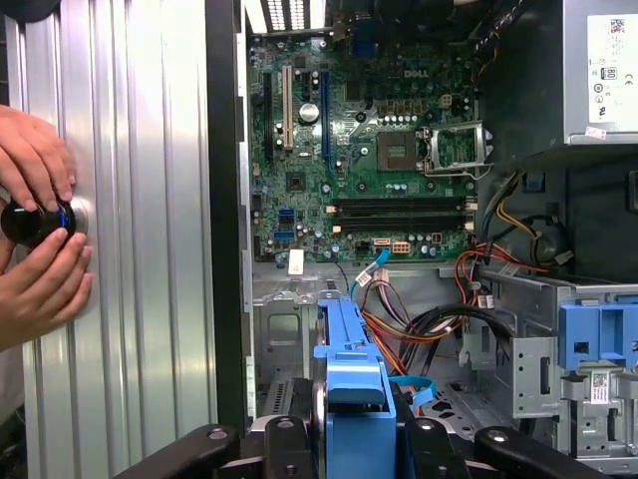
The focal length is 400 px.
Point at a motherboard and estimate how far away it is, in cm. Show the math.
Pixel: (366, 137)
Endpoints: (365, 52), (367, 259)
Size in the image = sqrt((367 - 365)^2 + (259 - 52)^2) = 207 px
Physical size ≈ 22.3 cm
Depth = focal length * physical size / size in the image = 400 * 22.3 / 207 = 43.1 cm
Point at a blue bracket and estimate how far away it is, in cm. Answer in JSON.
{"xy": [360, 433], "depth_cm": 11.3}
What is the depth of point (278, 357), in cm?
44.6
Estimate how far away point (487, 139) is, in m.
0.400
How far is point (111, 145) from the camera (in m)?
0.442
